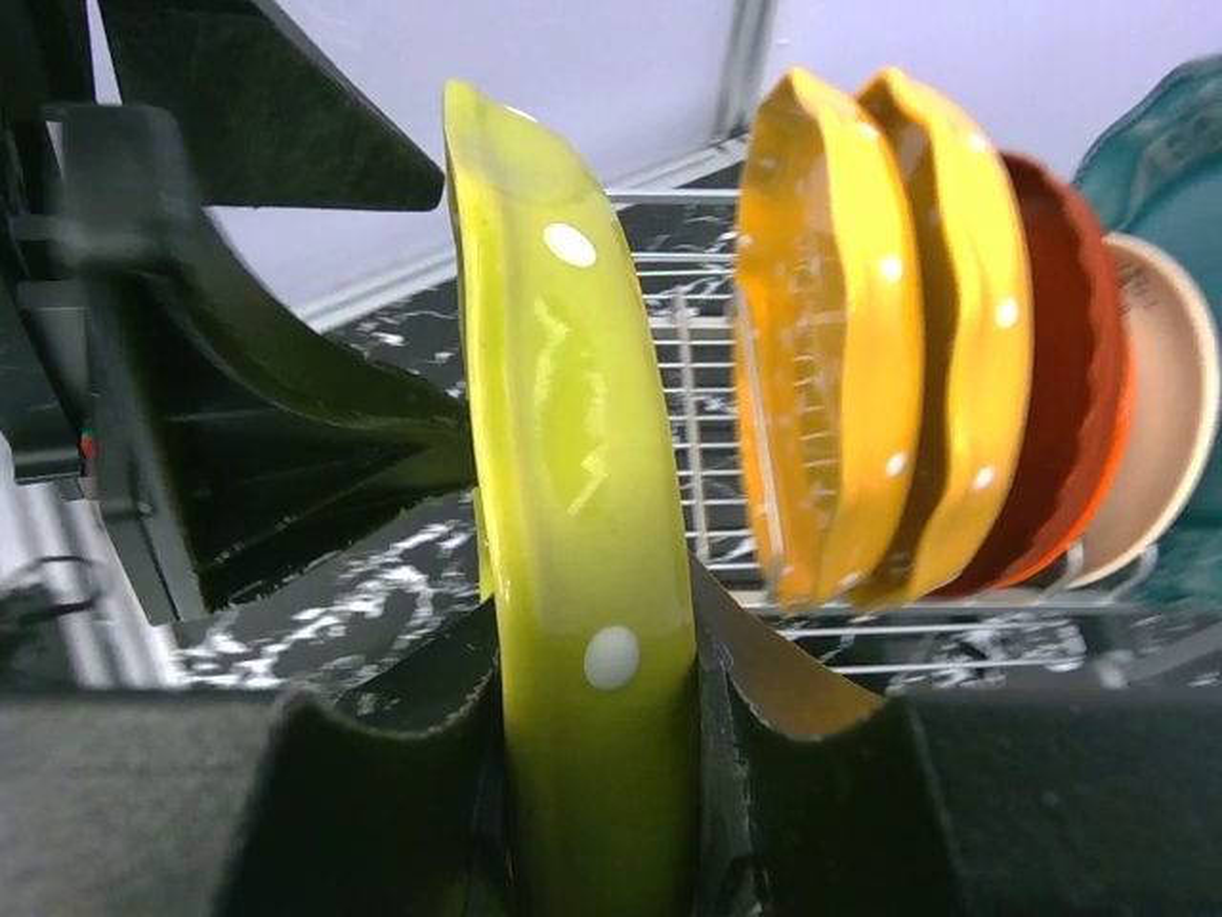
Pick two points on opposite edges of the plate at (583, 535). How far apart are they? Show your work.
Actual span: about 2.4 cm
Edge pixels: (481, 506), (676, 486)
Span in pixels = sqrt((676 - 481)^2 + (506 - 486)^2) = 196 px
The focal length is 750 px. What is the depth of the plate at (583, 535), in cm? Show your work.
Distance = focal length * actual span / span in pixels = 750 * 2.4 / 196 = 9.2 cm
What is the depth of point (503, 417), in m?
0.09
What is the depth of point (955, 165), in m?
0.20
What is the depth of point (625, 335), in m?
0.09
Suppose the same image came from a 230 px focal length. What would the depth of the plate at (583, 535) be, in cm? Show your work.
Distance = focal length * actual span / span in pixels = 230 * 2.4 / 196 = 2.8 cm
